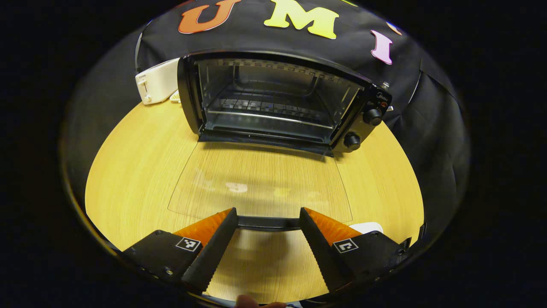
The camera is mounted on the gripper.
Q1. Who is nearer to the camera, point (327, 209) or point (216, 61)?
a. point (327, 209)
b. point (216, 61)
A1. b.

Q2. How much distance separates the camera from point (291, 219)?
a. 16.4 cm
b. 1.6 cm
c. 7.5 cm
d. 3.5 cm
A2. a.

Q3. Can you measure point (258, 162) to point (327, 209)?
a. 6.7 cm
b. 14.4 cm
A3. b.

